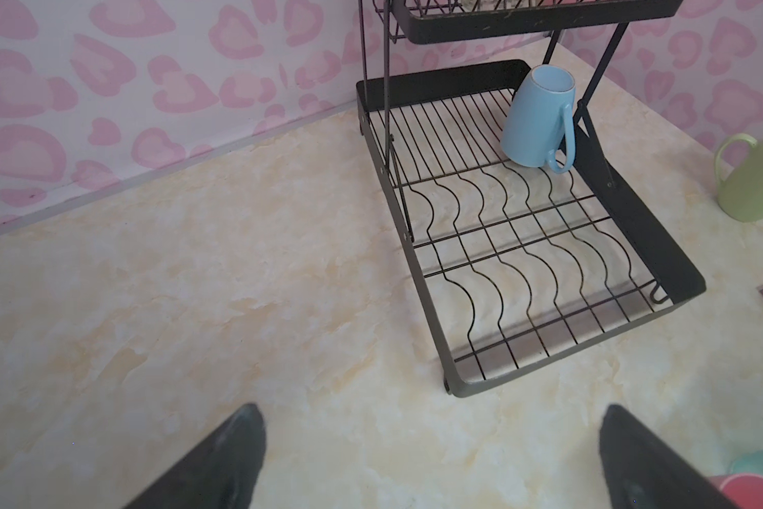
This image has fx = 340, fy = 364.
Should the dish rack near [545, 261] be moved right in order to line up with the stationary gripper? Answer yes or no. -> No
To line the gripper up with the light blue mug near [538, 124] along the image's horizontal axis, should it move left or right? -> Right
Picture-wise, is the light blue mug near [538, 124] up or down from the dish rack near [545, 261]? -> Up
